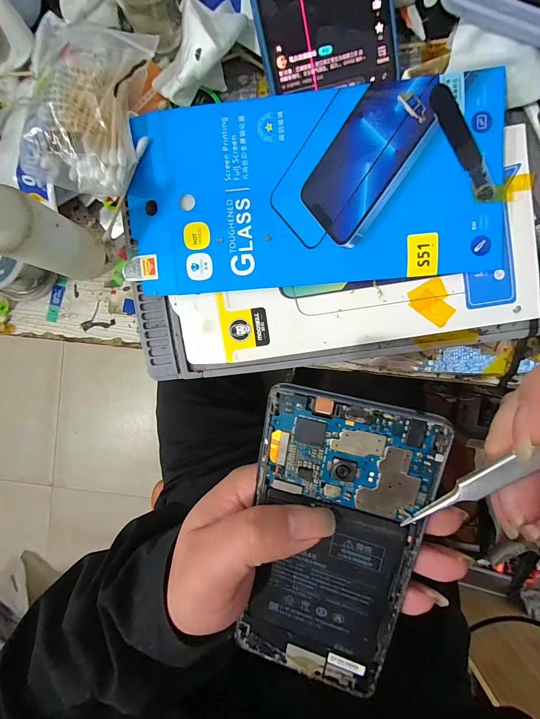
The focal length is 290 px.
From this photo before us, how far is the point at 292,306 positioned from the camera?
0.640ft

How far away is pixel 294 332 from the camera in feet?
0.644

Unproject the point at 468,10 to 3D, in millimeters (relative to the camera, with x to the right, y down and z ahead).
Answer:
(109, -191, 161)

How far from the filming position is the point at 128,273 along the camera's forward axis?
0.203m

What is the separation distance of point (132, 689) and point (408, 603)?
0.151 metres

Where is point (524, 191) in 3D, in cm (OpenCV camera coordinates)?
(15.8, -10.4, 18.2)

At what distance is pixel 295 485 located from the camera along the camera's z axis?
139mm

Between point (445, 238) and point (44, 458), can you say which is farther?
point (44, 458)

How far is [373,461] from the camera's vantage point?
0.418ft

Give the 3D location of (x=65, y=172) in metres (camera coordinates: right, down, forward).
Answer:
(-0.129, -0.118, 0.185)

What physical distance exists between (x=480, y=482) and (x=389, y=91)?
0.218m

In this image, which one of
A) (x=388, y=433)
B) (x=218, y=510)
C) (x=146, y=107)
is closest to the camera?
(x=388, y=433)

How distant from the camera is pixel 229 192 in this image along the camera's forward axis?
0.187 m

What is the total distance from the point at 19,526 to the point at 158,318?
1.226m

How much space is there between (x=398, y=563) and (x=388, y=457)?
0.053 metres

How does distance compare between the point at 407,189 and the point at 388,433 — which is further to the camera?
the point at 407,189

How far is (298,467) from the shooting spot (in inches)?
5.38

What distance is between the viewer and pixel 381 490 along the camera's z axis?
0.420 ft

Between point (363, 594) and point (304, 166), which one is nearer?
point (363, 594)

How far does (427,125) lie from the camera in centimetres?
17.5

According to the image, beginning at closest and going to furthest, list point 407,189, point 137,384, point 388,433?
point 388,433 < point 407,189 < point 137,384

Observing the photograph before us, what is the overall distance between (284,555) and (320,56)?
0.903 feet

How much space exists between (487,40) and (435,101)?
0.145ft
